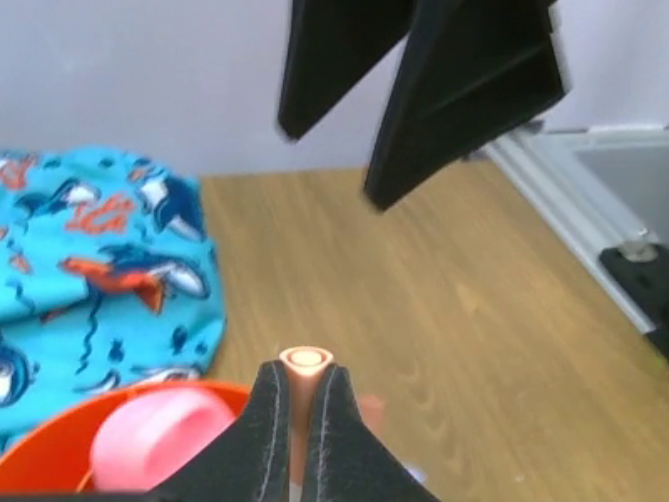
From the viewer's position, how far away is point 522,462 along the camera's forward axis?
37.8 centimetres

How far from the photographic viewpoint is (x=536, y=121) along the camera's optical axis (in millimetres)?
723

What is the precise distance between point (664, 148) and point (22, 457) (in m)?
0.722

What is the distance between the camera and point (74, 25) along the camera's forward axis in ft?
1.726

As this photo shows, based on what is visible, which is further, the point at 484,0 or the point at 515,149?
the point at 515,149

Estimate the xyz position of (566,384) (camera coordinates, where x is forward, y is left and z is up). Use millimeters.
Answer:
(432, -155, -89)

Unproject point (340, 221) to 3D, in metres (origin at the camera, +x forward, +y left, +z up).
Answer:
(0.545, -0.005, 0.024)

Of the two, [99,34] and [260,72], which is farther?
[260,72]

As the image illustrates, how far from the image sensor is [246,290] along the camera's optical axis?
466mm

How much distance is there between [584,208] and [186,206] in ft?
1.204

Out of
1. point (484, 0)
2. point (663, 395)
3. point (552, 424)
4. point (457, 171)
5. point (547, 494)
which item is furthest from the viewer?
point (457, 171)

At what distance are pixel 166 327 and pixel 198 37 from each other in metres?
0.280

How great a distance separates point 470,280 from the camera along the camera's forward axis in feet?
1.661

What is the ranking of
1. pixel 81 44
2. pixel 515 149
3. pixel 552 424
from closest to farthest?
pixel 552 424, pixel 81 44, pixel 515 149

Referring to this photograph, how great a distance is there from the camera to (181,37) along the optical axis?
21.91 inches

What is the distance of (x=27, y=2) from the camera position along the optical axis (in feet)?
1.659

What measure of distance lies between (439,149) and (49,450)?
189 millimetres

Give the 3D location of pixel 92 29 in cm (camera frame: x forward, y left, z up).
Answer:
(53.2, 19.2, 17.6)

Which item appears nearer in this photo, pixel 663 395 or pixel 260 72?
pixel 663 395

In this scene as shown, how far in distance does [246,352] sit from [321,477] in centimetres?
34.5

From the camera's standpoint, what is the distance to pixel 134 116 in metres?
0.581

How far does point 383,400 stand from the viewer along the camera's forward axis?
1.321 ft

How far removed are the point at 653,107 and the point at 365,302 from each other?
19.80 inches
